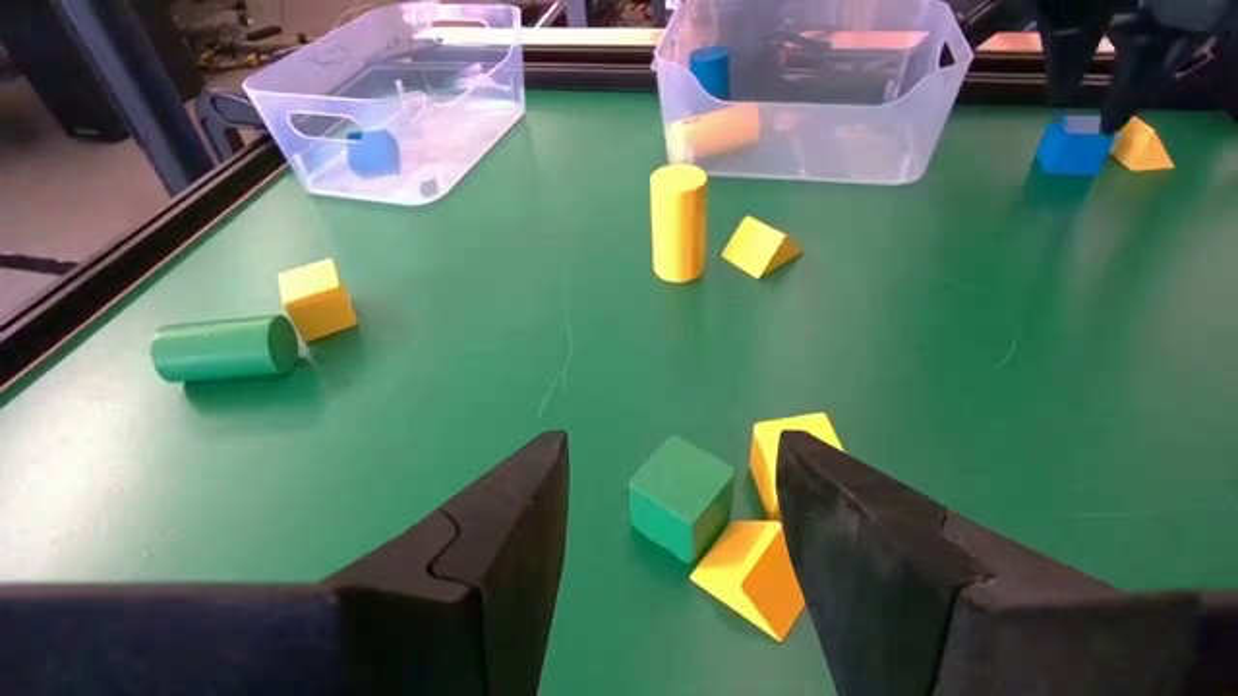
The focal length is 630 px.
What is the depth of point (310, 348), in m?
0.35
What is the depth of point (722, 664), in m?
0.21
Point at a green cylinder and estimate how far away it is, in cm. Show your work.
Pixel: (225, 348)
Edges: (221, 322), (227, 377)
Size in the image = √((227 - 221)² + (377 - 322)²) = 55 px
Physical size ≈ 2.9 cm
Distance from the camera = focal length × physical size / size in the image = 630 × 2.9 / 55 = 33.2 cm
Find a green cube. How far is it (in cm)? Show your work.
Pixel: (681, 484)
Edges: (653, 541), (709, 453)
Size in the image = √((709 - 653)² + (541 - 453)²) = 104 px
Physical size ≈ 4.1 cm
Distance from the camera = focal length × physical size / size in the image = 630 × 4.1 / 104 = 24.8 cm
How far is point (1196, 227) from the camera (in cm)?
37.2
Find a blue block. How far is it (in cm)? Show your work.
Pixel: (1072, 153)
Edges: (1074, 116), (1074, 174)
Size in the image = 174 - 116 = 58 px
Physical size ≈ 3.8 cm
Distance from the camera = focal length × physical size / size in the image = 630 × 3.8 / 58 = 41.3 cm
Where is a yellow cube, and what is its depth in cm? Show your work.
Pixel: (316, 298)
Edges: (304, 266), (328, 335)
Size in the image = √((328 - 304)² + (335 - 266)²) = 73 px
Physical size ≈ 4.1 cm
Distance from the camera = focal length × physical size / size in the image = 630 × 4.1 / 73 = 35.4 cm
